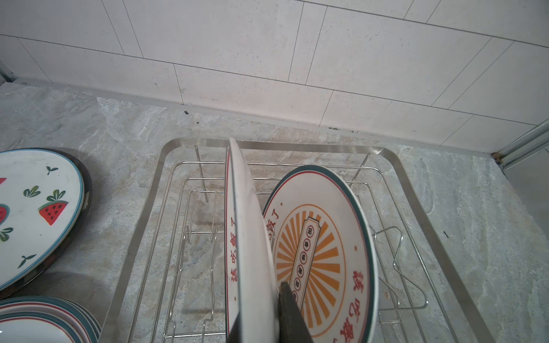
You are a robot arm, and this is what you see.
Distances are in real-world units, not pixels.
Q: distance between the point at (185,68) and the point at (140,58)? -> 89 millimeters
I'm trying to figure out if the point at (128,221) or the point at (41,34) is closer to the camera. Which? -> the point at (128,221)
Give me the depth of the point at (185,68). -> 398 millimeters
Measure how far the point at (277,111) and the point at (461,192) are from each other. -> 415 millimeters
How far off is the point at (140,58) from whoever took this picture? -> 391 millimeters
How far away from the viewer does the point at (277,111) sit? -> 458 millimeters
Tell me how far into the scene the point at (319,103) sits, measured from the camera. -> 433 millimeters
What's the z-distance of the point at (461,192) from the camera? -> 390 millimeters
